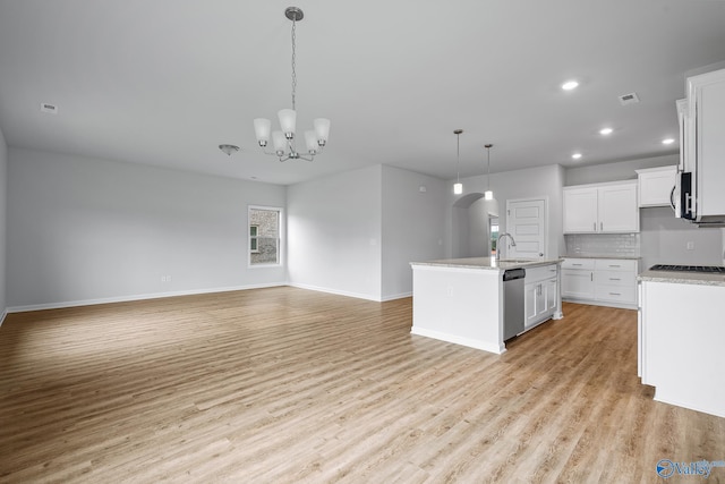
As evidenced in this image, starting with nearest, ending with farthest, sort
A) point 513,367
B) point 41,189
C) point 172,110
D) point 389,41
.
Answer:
point 389,41
point 513,367
point 172,110
point 41,189

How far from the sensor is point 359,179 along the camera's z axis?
717 centimetres

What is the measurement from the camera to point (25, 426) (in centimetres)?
217

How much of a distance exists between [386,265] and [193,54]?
193 inches

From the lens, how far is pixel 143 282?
6875 millimetres

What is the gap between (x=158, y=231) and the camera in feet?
23.2

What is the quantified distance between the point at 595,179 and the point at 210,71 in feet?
23.0

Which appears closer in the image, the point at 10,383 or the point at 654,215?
the point at 10,383

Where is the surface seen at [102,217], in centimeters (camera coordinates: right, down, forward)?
(-499, -48, 642)

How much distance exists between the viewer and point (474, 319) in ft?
12.3

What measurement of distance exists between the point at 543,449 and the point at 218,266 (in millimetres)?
7563

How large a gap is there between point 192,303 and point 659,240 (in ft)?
28.7

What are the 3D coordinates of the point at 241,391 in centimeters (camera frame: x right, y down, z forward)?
(-96, 119, 267)

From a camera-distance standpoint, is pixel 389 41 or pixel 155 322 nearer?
pixel 389 41

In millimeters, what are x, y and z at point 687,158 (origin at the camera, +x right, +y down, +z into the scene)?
(2624, -678, 2705)

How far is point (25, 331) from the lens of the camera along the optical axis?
4441 mm

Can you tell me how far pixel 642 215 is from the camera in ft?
20.1

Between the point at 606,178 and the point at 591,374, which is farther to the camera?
the point at 606,178

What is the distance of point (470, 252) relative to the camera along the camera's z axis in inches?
369

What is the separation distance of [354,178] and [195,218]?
373 cm

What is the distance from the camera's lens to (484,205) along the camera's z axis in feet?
33.9

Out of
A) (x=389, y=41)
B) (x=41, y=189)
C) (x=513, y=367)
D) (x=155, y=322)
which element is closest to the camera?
(x=389, y=41)

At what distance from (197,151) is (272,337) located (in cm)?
367
